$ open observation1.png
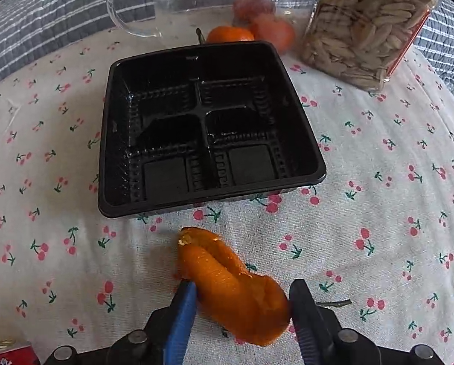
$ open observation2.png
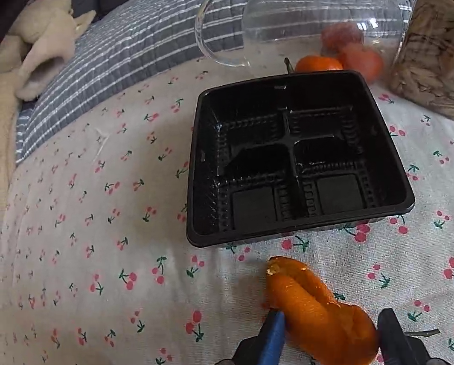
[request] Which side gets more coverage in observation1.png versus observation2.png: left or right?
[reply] Right
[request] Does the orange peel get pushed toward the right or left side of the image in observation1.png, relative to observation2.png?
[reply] Left
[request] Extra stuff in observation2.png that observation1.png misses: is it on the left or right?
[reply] Left
